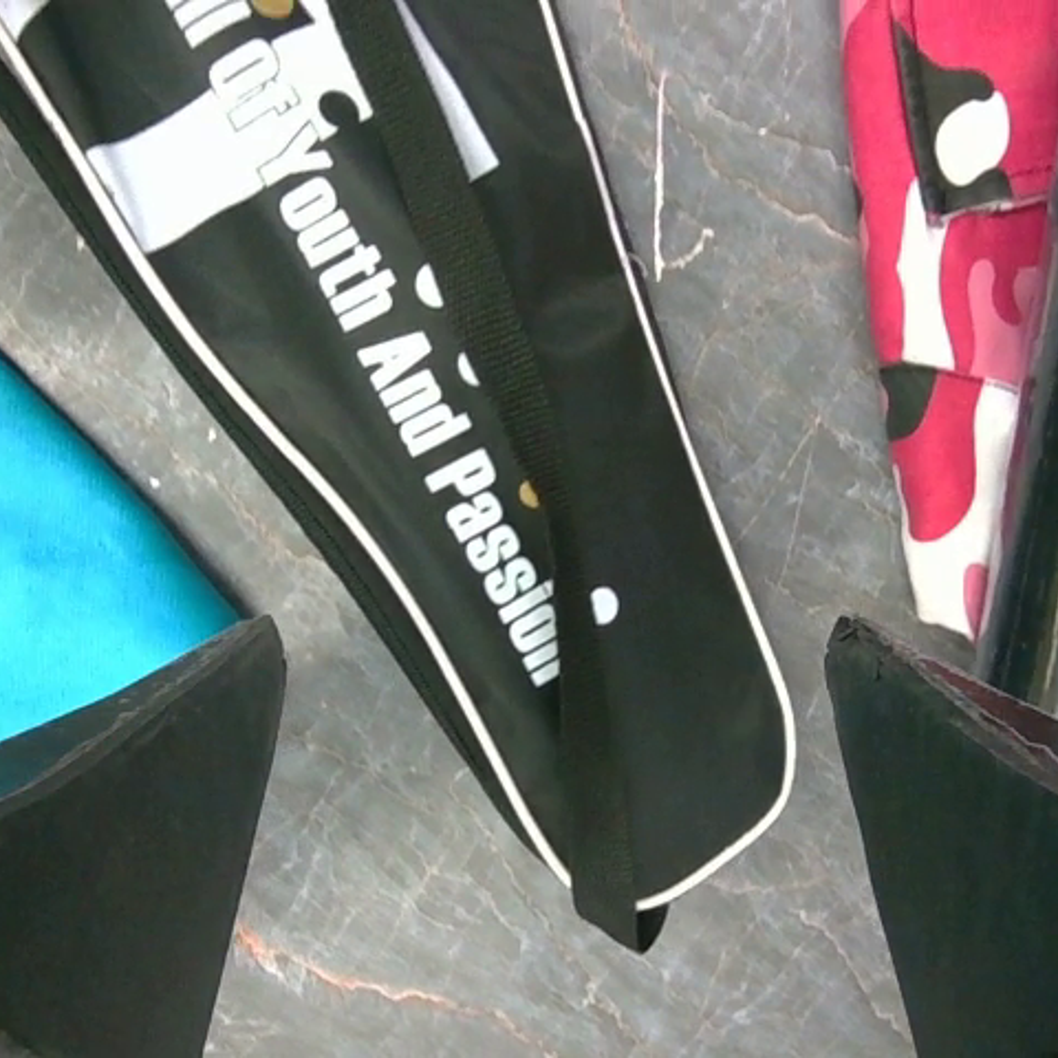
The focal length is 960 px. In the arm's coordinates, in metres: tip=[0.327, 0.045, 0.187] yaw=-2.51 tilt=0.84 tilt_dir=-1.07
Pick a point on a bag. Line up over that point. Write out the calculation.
Bag: at (320, 164)
Going straight down, the gripper lands at: (494, 562)
Error right in the picture ≈ -0.047 m
Error up in the picture ≈ 0.110 m
Picture right, in the arm's axes = (cos(yaw), sin(yaw)) = (cos(-2.51), sin(-2.51)) = (-0.807, -0.590)
Picture up, in the arm's axes = (-sin(yaw), cos(yaw)) = (0.590, -0.807)
Move = error right × picture right + error up × picture up = -0.047 × (-0.807, -0.590) + 0.110 × (0.590, -0.807) = (0.103, -0.061) m
Target = tip + move = (0.327, 0.045) + (0.103, -0.061) = (0.430, -0.016) m
Distance to move = √(0.103² + (-0.061)²) = 0.120 m
Lined up before the move (within 0.02 m)? 0.120 ≥ 0.02, so no
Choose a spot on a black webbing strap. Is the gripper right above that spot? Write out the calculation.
Black webbing strap: at (411, 122)
Going straight down, the gripper lands at: (494, 562)
Error right in the picture ≈ -0.024 m
Error up in the picture ≈ 0.120 m
Picture right, in the arm's axes = (cos(yaw), sin(yaw)) = (cos(-2.51), sin(-2.51)) = (-0.807, -0.590)
Picture up, in the arm's axes = (-sin(yaw), cos(yaw)) = (0.590, -0.807)
Move = error right × picture right + error up × picture up = -0.024 × (-0.807, -0.590) + 0.120 × (0.590, -0.807) = (0.090, -0.083) m
Target = tip + move = (0.327, 0.045) + (0.090, -0.083) = (0.417, -0.038) m
Distance to move = √(0.090² + (-0.083)²) = 0.122 m
Lined up (within 0.02 m)? 0.122 ≥ 0.02, so no
